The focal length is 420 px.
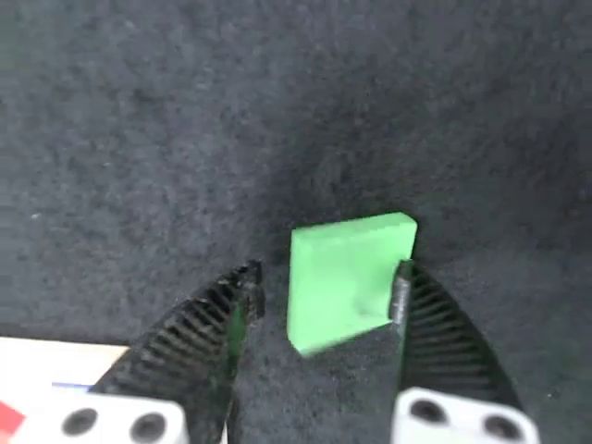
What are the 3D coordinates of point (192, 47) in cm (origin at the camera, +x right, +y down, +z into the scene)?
(-2.4, -4.1, 10.2)

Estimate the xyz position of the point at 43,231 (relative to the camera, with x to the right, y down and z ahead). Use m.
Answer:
(-0.075, 0.005, 0.128)

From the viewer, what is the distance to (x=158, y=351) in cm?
9.1

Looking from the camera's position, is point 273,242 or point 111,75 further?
point 273,242

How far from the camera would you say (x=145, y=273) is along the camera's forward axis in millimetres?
135

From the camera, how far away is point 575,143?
110 millimetres

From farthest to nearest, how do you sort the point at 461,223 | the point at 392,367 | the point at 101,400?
the point at 392,367
the point at 461,223
the point at 101,400

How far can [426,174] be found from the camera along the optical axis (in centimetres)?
11.6

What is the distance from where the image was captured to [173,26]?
3.94 inches

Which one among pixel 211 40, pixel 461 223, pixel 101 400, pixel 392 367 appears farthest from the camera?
pixel 392 367

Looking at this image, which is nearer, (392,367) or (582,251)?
(582,251)

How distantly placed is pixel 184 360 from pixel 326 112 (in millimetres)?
69

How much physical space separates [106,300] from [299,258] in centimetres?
7.4

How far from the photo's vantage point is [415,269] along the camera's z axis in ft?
0.387

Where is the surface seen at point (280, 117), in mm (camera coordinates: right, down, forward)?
(-3, -26, 110)

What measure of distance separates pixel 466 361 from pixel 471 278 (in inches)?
1.85

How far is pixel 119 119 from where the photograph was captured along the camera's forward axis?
4.38 inches

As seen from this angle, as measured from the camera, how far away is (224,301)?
0.106 m

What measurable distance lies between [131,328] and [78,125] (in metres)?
0.072

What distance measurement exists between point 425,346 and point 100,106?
0.099 m

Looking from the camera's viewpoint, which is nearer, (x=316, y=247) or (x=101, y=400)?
(x=101, y=400)

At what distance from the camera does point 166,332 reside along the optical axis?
0.314 feet
